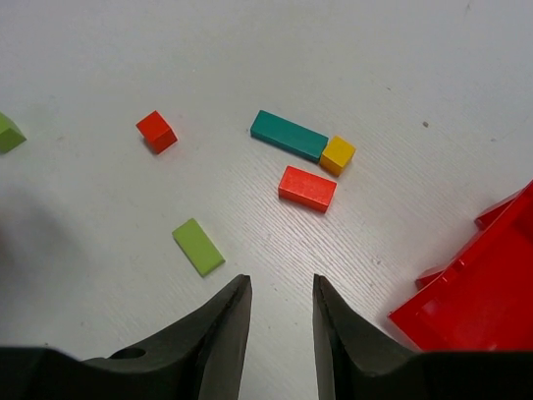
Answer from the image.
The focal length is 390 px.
Question: To keep the green cube at (6, 137) from colliding with the red bar at (300, 187), which sideways direction in the image should it not be moved, left or right?
Answer: Right.

Question: To bring the red bar at (300, 187) toward the green cube at (6, 137), should the gripper drag it leftward in the image?
Answer: Yes.

